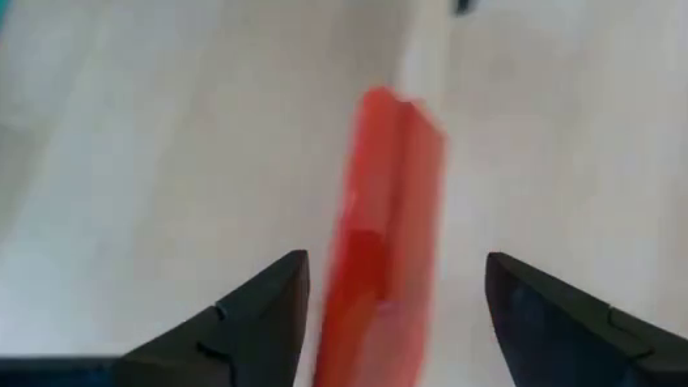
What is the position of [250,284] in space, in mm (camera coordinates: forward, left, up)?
(84, 18, -18)

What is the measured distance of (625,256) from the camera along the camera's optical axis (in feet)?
0.491

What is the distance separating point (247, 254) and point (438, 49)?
0.109m

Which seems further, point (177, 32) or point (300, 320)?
point (177, 32)

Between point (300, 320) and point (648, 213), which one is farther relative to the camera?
point (648, 213)

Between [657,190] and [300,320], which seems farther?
[657,190]

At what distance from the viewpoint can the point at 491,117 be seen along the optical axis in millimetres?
162

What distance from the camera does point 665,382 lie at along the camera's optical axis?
0.166 ft

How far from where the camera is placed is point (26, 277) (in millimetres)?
162

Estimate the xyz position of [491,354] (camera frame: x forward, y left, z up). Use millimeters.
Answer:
(146, -52, -57)

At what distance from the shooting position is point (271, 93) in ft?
0.556

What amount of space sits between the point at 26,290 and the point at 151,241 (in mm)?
49

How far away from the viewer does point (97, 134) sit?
0.171 m

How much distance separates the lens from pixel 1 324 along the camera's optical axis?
0.159 metres

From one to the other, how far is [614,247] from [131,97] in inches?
7.66

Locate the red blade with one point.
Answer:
(383, 254)

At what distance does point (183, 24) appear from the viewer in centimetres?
17.8

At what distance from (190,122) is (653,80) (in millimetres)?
183
